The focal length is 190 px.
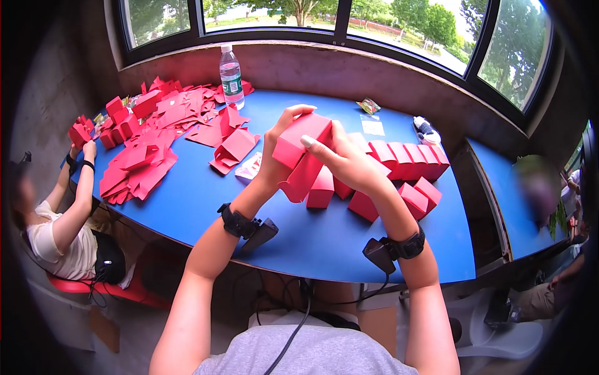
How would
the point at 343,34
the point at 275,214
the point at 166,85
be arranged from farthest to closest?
the point at 166,85 → the point at 343,34 → the point at 275,214

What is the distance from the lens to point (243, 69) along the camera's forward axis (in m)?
0.631

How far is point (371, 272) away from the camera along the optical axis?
1.072ft

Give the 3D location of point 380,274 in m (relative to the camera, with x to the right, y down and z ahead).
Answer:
(0.155, 0.190, 0.324)

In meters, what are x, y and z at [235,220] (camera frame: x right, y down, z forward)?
(-0.102, 0.065, 0.277)

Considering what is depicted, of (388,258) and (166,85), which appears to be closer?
(388,258)

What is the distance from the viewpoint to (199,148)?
484mm

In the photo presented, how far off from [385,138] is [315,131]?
373 millimetres

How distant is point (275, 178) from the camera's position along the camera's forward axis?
0.920 feet

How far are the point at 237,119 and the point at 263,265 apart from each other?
39.9 cm

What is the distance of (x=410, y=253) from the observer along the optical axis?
0.238 metres

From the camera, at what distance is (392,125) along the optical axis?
58.7cm

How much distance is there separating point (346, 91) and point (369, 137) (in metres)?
0.245

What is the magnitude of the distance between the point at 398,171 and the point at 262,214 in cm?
31.4

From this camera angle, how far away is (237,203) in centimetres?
28.5

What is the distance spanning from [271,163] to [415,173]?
338 millimetres

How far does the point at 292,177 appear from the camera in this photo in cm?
24.2

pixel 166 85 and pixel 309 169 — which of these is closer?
pixel 309 169

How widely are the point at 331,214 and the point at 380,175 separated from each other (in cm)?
18.6

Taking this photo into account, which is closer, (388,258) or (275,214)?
(388,258)

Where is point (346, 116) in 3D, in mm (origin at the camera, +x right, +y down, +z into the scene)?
(141, -199, 590)

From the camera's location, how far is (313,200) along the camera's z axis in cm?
38.1

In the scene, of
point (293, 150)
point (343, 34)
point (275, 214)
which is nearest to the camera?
point (293, 150)
